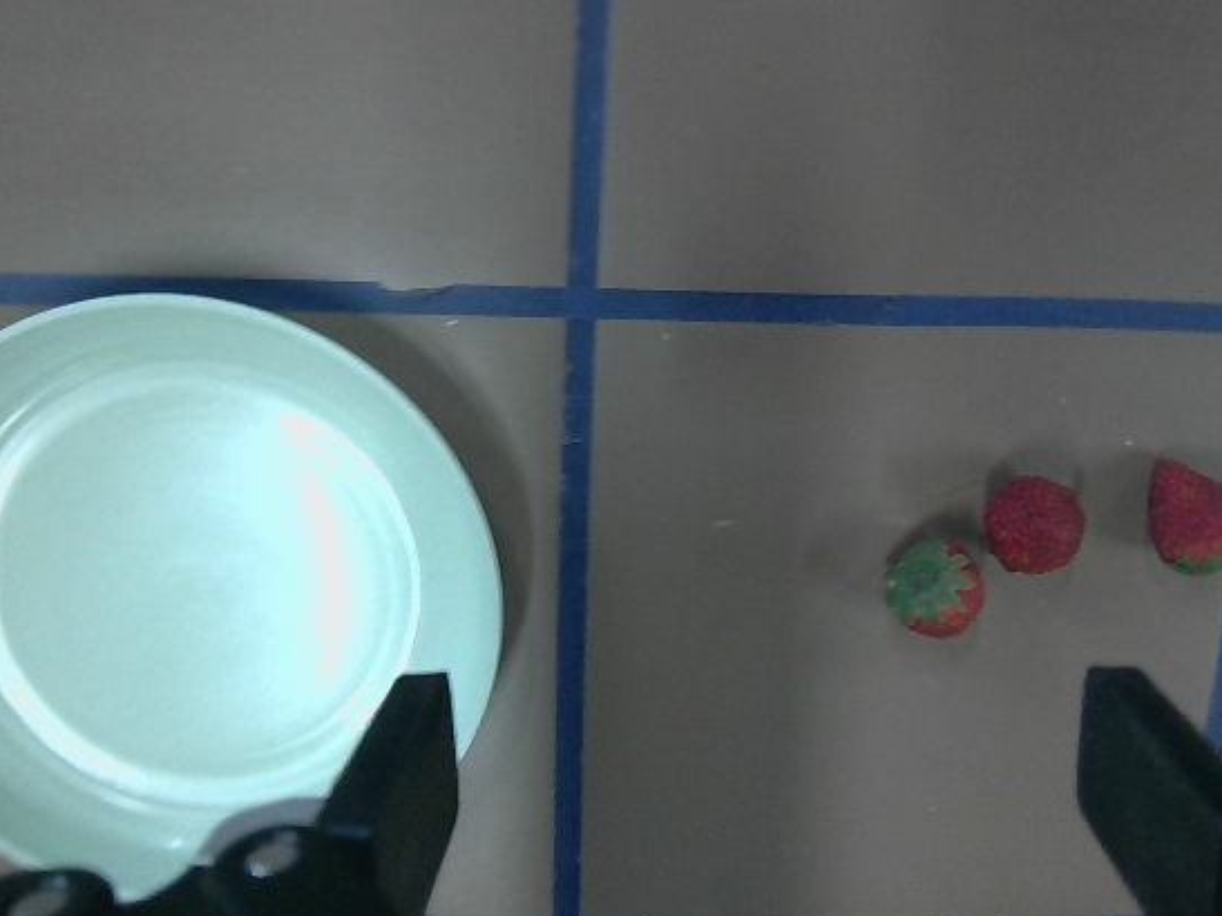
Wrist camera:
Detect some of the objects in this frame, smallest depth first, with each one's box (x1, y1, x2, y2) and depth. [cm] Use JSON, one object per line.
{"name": "red strawberry", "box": [985, 476, 1086, 574], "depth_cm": 33.4}
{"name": "red strawberry", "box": [885, 538, 985, 637], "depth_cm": 33.6}

